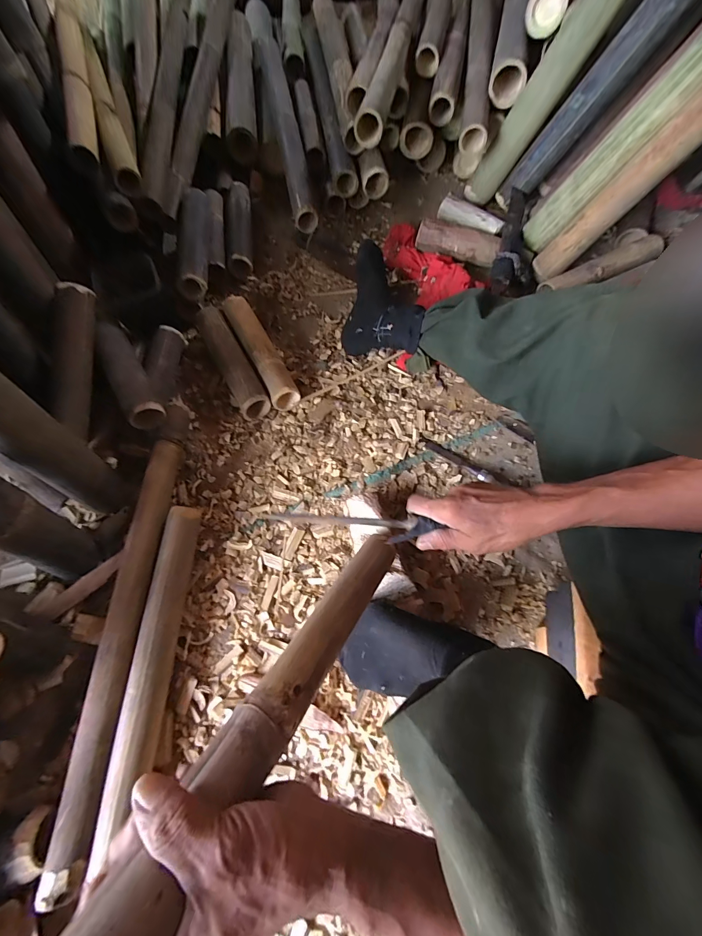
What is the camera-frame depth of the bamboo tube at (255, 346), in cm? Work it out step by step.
Edges: (231, 296), (291, 409)
Real size across the view ≈ 25.7 cm
Size in the image = √((291 − 231)² + (409 − 296)²) = 128 px
Focal length ≈ 340 px
Depth = focal length × real size ÷ size in the image = 340 × 25.7 ÷ 128 = 68.3 cm
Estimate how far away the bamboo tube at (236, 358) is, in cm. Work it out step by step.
Edges: (202, 308), (260, 419)
Real size across the view ≈ 24.8 cm
Size in the image = √((260 − 202)² + (419 − 308)²) = 125 px
Depth = focal length × real size ÷ size in the image = 340 × 24.8 ÷ 125 = 67.5 cm
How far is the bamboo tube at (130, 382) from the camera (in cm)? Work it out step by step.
Edges: (98, 321), (153, 429)
Real size across the view ≈ 21.4 cm
Size in the image = √((153 − 98)² + (429 − 321)²) = 121 px
Depth = focal length × real size ÷ size in the image = 340 × 21.4 ÷ 121 = 60.1 cm
